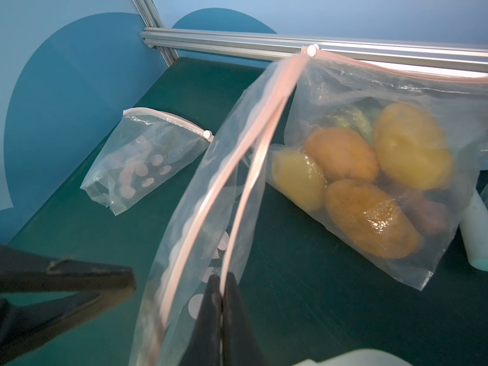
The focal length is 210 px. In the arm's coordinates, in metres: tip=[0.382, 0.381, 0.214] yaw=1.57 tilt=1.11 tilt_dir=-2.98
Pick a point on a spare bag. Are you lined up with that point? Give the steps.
Spare bag: at (146, 158)
Spot straight below the gripper: (266, 315)
Offset right in the image ≈ -0.192 m
Offset up in the image ≈ 0.236 m
Image right, in the arm's axes = (cos(yaw), sin(yaw)) = (cos(1.57), sin(1.57)) = (0.001, 1.000)
Image up, in the arm's axes = (-sin(yaw), cos(yaw)) = (-1.000, 0.001)
Move = offset right · image right + offset up · image up = -0.192 · (0.001, 1.000) + 0.236 · (-1.000, 0.001) = (-0.236, -0.192) m
New position = tip + move = (0.382, 0.381) + (-0.236, -0.192) = (0.146, 0.189) m
Distance to move = √((-0.236)² + (-0.192)²) = 0.304 m
Lined up (within 0.02 m)? 0.304 ≥ 0.02, so no
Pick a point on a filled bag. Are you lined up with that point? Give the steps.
Filled bag: at (368, 177)
Spot straight below the gripper: (266, 315)
Offset right in the image ≈ 0.133 m
Offset up in the image ≈ 0.116 m
Image right, in the arm's axes = (cos(yaw), sin(yaw)) = (cos(1.57), sin(1.57)) = (0.001, 1.000)
Image up, in the arm's axes = (-sin(yaw), cos(yaw)) = (-1.000, 0.001)
Move = offset right · image right + offset up · image up = 0.133 · (0.001, 1.000) + 0.116 · (-1.000, 0.001) = (-0.116, 0.133) m
New position = tip + move = (0.382, 0.381) + (-0.116, 0.133) = (0.266, 0.514) m
Distance to move = √((-0.116)² + 0.133²) = 0.176 m
Lined up (within 0.02 m)? 0.176 ≥ 0.02, so no
